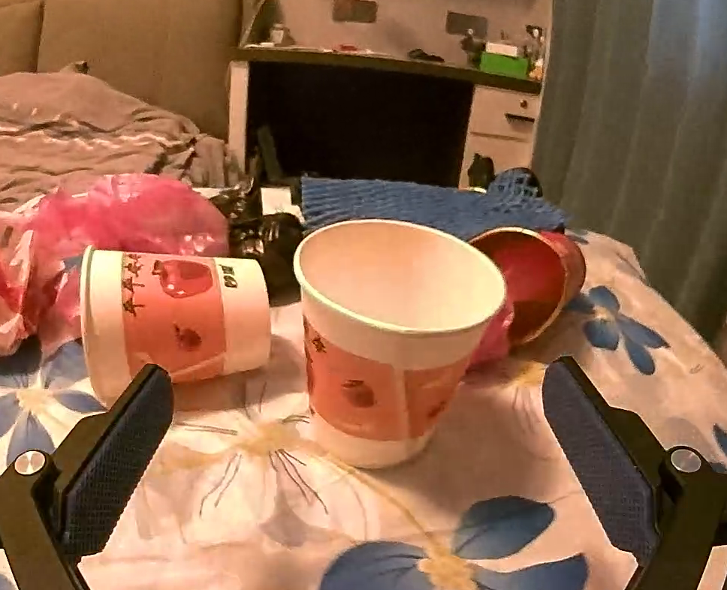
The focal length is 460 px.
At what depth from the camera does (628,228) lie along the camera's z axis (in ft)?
2.76

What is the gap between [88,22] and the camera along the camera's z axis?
1.26 m

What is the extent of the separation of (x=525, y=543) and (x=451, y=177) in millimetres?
1352

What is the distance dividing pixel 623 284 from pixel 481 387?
0.24 m

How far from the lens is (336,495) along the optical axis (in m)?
0.16

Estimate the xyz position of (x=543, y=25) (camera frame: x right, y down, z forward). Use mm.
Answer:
(760, -1095, 1556)

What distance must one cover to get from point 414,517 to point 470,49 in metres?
1.80

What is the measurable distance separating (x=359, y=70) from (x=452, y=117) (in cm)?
35.5

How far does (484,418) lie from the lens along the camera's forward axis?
8.09 inches

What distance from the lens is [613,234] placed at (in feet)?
2.94

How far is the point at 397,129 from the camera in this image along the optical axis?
1.47 meters

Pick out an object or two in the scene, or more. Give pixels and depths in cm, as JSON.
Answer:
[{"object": "paper cup", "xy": [394, 342], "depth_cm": 13.1}, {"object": "grey striped duvet", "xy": [11, 139], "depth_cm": 103.8}, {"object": "dark desk", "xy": [364, 124], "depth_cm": 149.4}, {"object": "pink plastic bag", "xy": [116, 215], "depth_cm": 22.2}, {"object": "floral sheet", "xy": [439, 575], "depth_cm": 14.0}, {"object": "blue curtain", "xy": [702, 27], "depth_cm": 53.9}]

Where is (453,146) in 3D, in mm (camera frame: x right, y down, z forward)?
(287, -466, 1380)

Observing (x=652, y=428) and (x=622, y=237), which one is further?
(x=622, y=237)

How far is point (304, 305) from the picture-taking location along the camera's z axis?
0.14m

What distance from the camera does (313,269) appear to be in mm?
161

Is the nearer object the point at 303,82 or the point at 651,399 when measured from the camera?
the point at 651,399

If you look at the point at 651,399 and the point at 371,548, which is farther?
the point at 651,399
